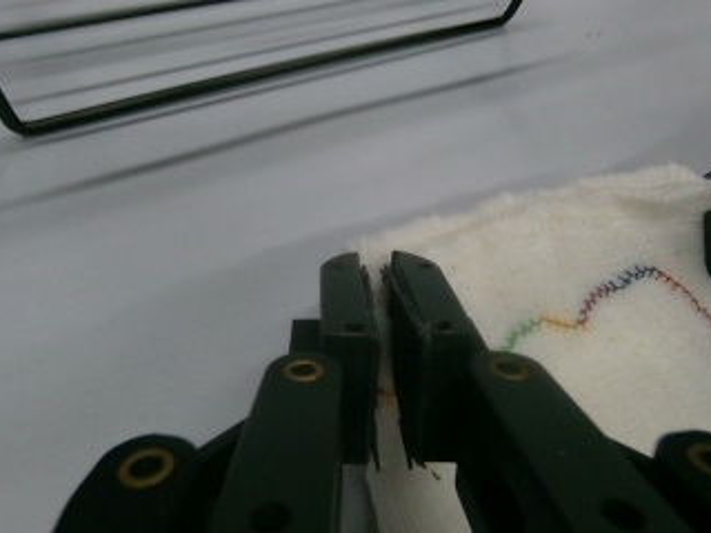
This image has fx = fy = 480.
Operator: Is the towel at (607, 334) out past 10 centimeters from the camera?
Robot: yep
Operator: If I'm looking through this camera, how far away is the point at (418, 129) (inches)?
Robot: 6.9 inches
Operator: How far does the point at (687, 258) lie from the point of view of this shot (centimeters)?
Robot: 13.2 centimeters
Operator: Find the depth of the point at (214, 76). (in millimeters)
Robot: 166 millimeters
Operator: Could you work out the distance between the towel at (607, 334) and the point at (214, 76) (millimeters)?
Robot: 146 millimeters
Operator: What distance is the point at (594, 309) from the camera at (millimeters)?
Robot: 124 millimeters
